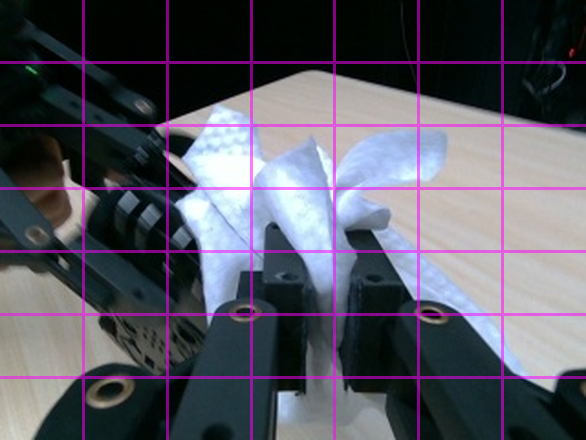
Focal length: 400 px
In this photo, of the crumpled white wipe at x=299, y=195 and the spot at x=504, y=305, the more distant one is the spot at x=504, y=305.
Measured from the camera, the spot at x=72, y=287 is 12.7 centimeters away.
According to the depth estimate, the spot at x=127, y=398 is 5.1 centimeters from the camera.
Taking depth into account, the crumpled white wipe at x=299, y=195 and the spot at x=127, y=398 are 5.3 centimeters apart.
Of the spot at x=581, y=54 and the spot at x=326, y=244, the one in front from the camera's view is the spot at x=326, y=244.
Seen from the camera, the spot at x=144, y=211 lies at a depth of 12.1 centimeters.
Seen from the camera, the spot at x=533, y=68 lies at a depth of 154.0 centimeters.
